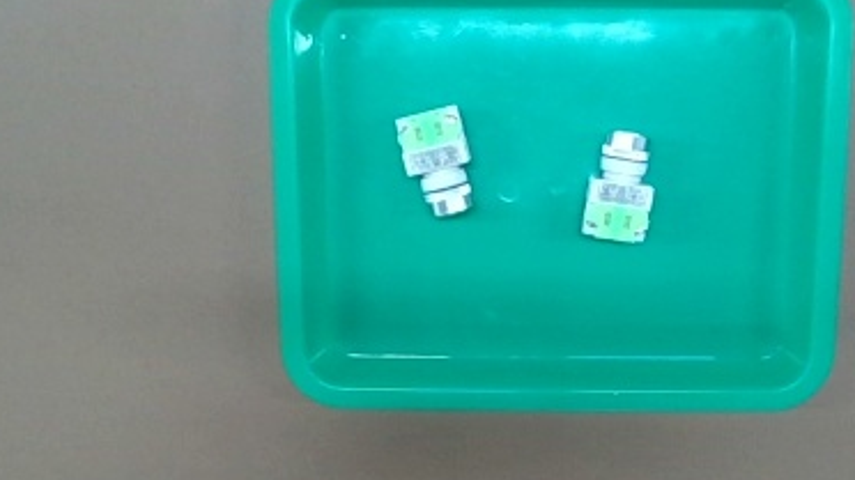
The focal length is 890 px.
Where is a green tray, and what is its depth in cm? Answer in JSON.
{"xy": [490, 308], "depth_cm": 56.0}
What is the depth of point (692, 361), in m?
0.56
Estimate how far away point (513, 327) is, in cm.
56.2
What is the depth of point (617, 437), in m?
0.58
